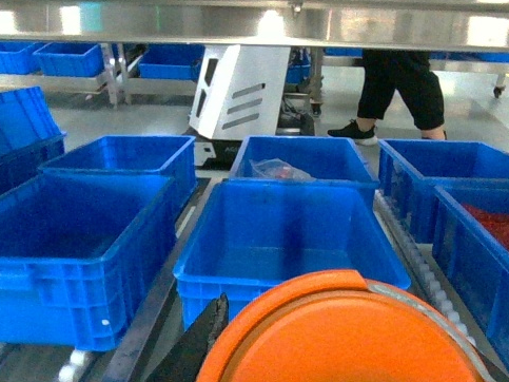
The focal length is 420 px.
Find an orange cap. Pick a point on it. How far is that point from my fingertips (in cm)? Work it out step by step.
Where the fingertips would meet: pixel (307, 310), depth ≈ 10.1 cm
Orange cap: pixel (352, 375), depth ≈ 6.4 cm
Ahead = object depth − fingertip depth = 6.4 − 10.1 = -3.7 cm
Right of the fingertips ≈ 0.3 cm
Down from the fingertips ≈ 0.1 cm
Total distance = √(ahead² + right² + down²) = √((-3.7)² + 0.3² + 0.1²) = 3.7 cm
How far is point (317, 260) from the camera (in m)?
0.94
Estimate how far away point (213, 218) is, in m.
0.83
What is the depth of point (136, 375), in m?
0.61
